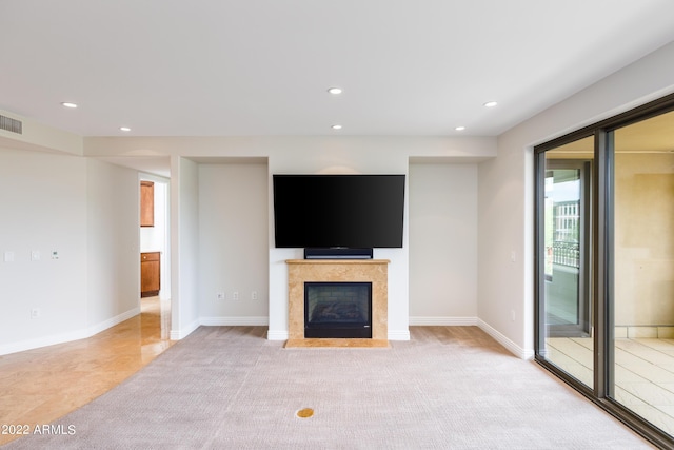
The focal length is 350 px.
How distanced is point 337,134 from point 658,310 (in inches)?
134

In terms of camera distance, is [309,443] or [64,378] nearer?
[309,443]

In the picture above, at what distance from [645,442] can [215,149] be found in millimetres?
4799

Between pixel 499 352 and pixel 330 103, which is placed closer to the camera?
pixel 330 103

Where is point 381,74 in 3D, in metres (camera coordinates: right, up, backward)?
(0.33, 1.11, -2.56)

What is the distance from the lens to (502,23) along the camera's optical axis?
6.22 ft

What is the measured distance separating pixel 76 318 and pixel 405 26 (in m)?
4.95

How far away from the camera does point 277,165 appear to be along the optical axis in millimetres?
4391

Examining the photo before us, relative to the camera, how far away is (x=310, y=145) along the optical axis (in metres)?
4.39

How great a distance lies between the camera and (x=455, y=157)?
177 inches

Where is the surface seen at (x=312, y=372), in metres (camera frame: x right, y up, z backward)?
(-0.24, -1.45, -3.42)

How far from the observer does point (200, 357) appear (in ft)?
12.4

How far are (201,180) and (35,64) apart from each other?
2653 mm

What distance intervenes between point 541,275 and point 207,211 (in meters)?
4.27

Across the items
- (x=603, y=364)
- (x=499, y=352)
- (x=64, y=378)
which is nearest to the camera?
(x=603, y=364)

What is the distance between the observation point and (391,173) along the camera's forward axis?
14.4ft

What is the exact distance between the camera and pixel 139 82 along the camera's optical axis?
8.84 feet

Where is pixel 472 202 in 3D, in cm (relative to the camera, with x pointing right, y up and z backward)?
(192, 31, -495)

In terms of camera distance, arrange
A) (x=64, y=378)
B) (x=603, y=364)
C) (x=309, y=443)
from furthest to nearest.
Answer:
(x=64, y=378), (x=603, y=364), (x=309, y=443)

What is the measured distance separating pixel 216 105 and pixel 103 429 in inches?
107

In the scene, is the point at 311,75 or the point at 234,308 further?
the point at 234,308

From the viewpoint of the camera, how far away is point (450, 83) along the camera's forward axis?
2746 mm

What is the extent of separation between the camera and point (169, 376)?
332 centimetres
